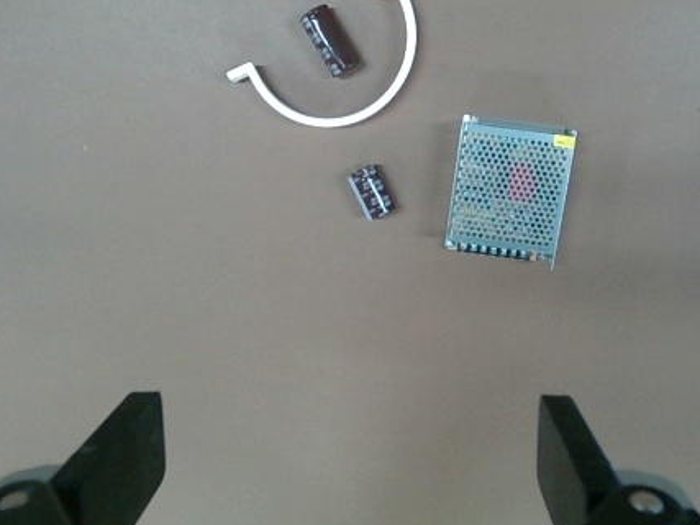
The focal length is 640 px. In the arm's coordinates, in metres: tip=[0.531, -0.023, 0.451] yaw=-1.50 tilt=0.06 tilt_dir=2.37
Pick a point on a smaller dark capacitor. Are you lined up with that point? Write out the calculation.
Smaller dark capacitor: pixel (364, 181)
Where the gripper would land: (402, 192)
Error right in the picture ≈ -0.034 m
Error up in the picture ≈ 0.013 m
Picture right, in the arm's axes = (cos(yaw), sin(yaw)) = (cos(-1.50), sin(-1.50)) = (0.071, -0.997)
Picture up, in the arm's axes = (-sin(yaw), cos(yaw)) = (0.997, 0.071)
Move = error right · picture right + error up · picture up = -0.034 · (0.071, -0.997) + 0.013 · (0.997, 0.071) = (0.011, 0.035) m
New position = tip + move = (0.531, -0.023) + (0.011, 0.035) = (0.542, 0.012) m
Distance to move = √(0.011² + 0.035²) = 0.037 m
Lined up (within 0.02 m)? 0.037 ≥ 0.02, so no
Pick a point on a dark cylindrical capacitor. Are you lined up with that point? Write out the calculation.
Dark cylindrical capacitor: pixel (336, 50)
Where the gripper would land: (402, 192)
Error right in the picture ≈ -0.056 m
Error up in the picture ≈ 0.133 m
Picture right, in the arm's axes = (cos(yaw), sin(yaw)) = (cos(-1.50), sin(-1.50)) = (0.071, -0.997)
Picture up, in the arm's axes = (-sin(yaw), cos(yaw)) = (0.997, 0.071)
Move = error right · picture right + error up · picture up = -0.056 · (0.071, -0.997) + 0.133 · (0.997, 0.071) = (0.129, 0.065) m
New position = tip + move = (0.531, -0.023) + (0.129, 0.065) = (0.660, 0.042) m
Distance to move = √(0.129² + 0.065²) = 0.144 m
Lined up (within 0.02 m)? 0.144 ≥ 0.02, so no
